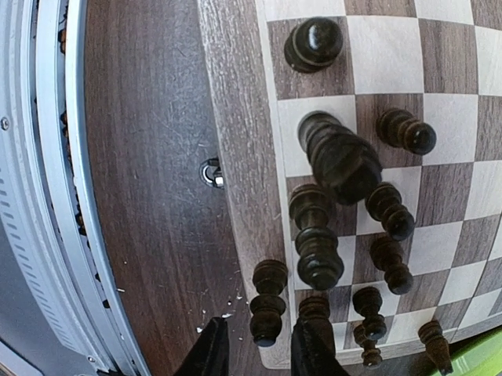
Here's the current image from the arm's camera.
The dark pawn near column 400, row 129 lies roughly 8.7 centimetres from the fingertips.
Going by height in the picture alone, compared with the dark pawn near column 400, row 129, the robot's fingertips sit lower.
